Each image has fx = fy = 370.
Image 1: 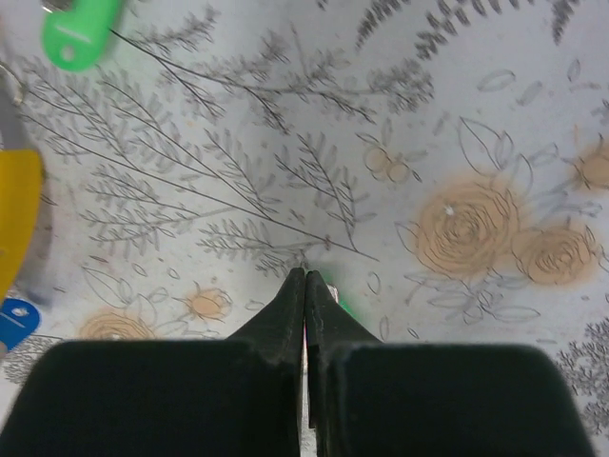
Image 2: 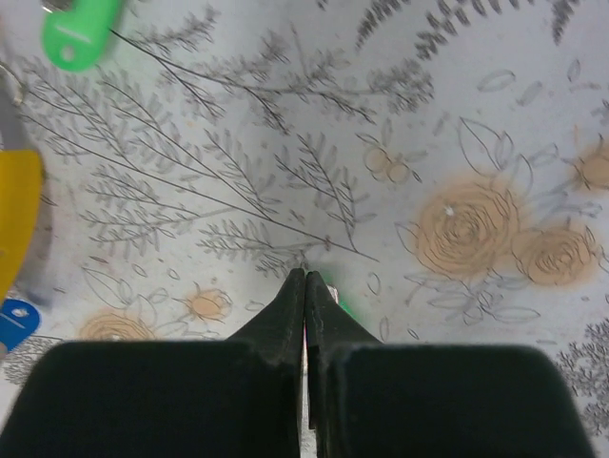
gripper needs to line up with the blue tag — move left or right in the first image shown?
left
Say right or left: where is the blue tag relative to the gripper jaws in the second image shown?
left
